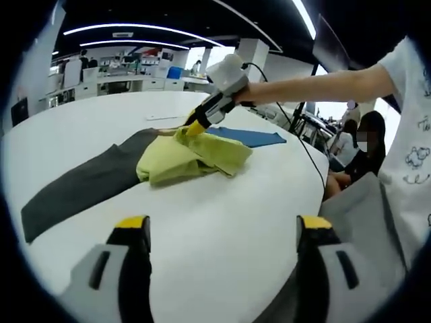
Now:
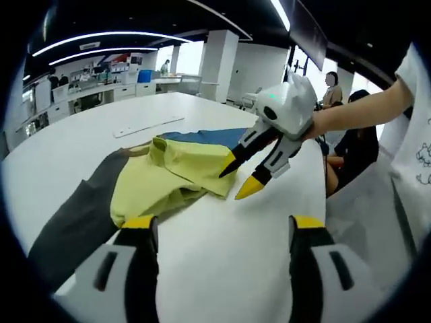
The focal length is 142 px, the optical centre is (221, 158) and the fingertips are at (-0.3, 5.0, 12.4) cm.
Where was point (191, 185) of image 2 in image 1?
[206, 161]
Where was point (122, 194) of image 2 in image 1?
[148, 158]
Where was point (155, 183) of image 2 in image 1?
[178, 154]
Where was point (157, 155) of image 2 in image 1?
[182, 137]
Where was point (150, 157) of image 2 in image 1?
[175, 138]
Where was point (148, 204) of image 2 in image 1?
[170, 166]
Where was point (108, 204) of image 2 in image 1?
[136, 163]
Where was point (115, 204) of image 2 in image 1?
[142, 163]
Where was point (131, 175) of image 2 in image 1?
[158, 147]
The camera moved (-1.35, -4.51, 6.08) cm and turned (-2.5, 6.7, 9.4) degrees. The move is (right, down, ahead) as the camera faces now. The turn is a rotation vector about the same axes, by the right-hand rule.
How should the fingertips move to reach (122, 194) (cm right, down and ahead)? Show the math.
Same point in image 1: (148, 158)
Lens distortion: too large to triangulate
Depth by eye ≈ 19.4 cm
Right of the camera ≈ -17.0 cm
Down from the camera ≈ 6.3 cm
Offset = (right, down, depth) − fingertips = (-17.0, 6.3, 19.4) − (-0.3, 5.0, 12.4) = (-16.7, 1.3, 7.0) cm
Between the fingers? no
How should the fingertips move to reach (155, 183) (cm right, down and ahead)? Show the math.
Same point in image 1: (178, 154)
Lens distortion: too large to triangulate
Depth by eye ≈ 23.5 cm
Right of the camera ≈ -11.9 cm
Down from the camera ≈ 4.6 cm
Offset = (right, down, depth) − fingertips = (-11.9, 4.6, 23.5) − (-0.3, 5.0, 12.4) = (-11.6, -0.4, 11.1) cm
Between the fingers? no
